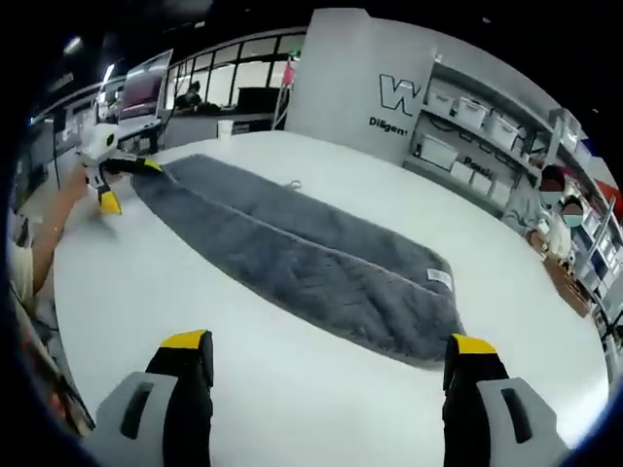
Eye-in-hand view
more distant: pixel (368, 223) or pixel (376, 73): Pixel (376, 73).
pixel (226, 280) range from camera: 20.9cm.
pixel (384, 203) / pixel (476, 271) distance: 26.4cm.
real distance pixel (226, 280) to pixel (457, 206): 78.3cm.
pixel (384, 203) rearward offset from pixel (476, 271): 13.9cm.
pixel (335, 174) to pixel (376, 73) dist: 239.1cm.
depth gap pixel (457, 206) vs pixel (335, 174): 8.9cm.
